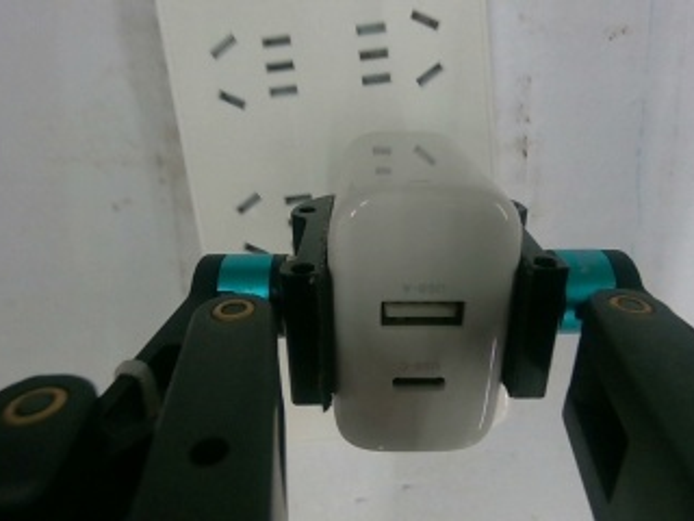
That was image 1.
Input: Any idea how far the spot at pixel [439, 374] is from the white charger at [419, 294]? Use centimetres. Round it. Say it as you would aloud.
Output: two centimetres
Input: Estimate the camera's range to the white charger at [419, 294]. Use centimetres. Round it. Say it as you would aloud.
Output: nine centimetres
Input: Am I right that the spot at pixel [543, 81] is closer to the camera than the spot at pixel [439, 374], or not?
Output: no
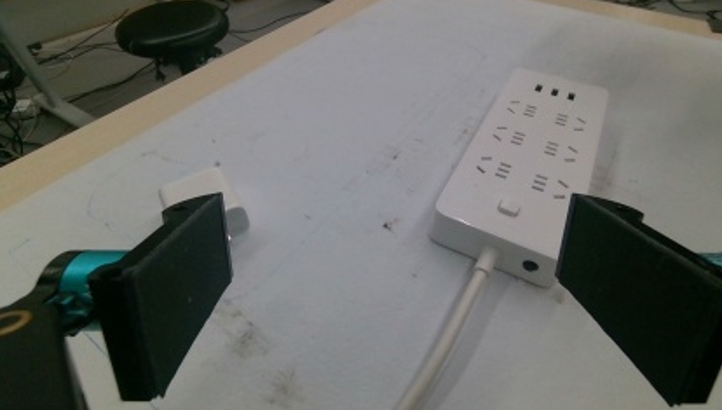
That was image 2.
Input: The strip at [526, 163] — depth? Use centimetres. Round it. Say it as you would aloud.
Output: twenty-seven centimetres
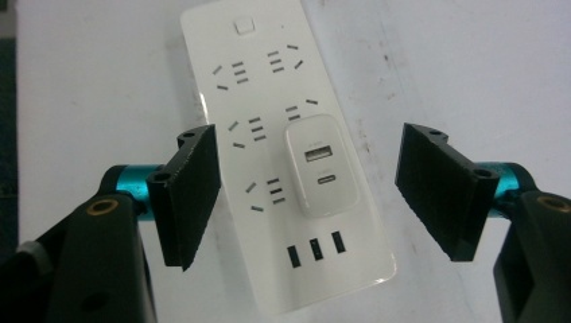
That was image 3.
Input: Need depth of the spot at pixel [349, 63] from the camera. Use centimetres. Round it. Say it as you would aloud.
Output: twenty-three centimetres
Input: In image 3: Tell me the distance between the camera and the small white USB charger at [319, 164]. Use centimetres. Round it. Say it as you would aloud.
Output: eighteen centimetres
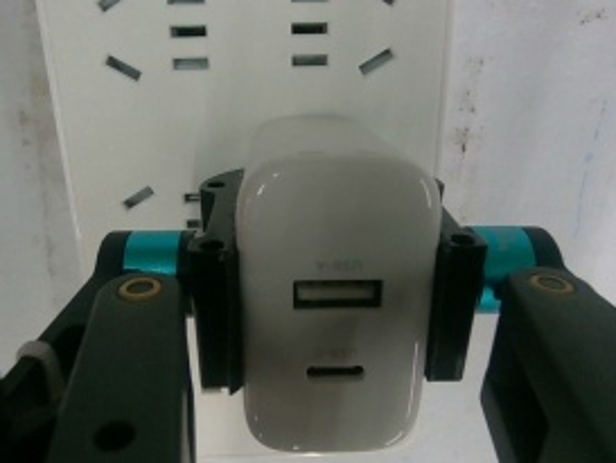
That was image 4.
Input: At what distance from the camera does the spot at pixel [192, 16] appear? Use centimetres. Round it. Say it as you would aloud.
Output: ten centimetres
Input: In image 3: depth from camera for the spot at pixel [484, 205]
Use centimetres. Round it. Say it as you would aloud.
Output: eight centimetres
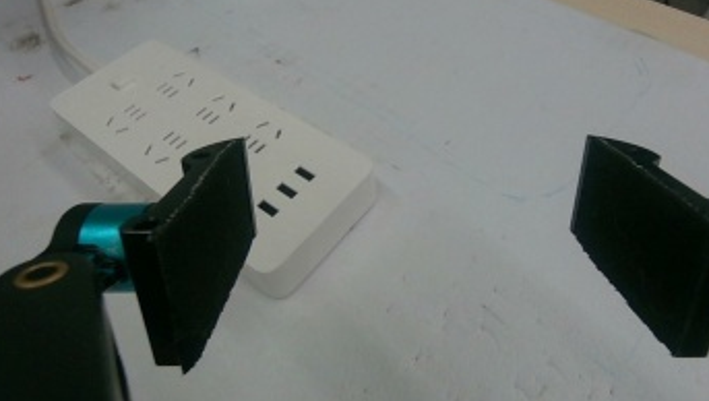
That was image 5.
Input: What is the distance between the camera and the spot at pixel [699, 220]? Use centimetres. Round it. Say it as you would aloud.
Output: seven centimetres
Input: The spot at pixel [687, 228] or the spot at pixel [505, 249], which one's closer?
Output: the spot at pixel [687, 228]
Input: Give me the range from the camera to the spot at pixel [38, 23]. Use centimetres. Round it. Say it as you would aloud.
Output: forty-two centimetres
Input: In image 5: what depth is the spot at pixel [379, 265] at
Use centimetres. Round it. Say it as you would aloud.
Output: twenty-four centimetres
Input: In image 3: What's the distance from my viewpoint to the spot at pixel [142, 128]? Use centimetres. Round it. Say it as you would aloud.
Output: twenty-two centimetres
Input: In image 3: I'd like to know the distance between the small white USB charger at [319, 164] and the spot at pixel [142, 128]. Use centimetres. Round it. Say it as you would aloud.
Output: fourteen centimetres
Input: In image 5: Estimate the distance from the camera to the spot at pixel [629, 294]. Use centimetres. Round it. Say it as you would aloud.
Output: nine centimetres
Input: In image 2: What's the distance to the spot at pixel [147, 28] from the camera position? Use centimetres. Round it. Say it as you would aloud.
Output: one hundred seven centimetres
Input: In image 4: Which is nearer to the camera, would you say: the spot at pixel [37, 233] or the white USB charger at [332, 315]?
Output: the white USB charger at [332, 315]
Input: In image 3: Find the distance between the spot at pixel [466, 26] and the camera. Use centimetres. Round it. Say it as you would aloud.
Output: twenty-three centimetres
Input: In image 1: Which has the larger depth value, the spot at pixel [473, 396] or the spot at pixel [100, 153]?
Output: the spot at pixel [100, 153]
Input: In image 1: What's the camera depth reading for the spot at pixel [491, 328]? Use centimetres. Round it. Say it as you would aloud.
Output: nine centimetres
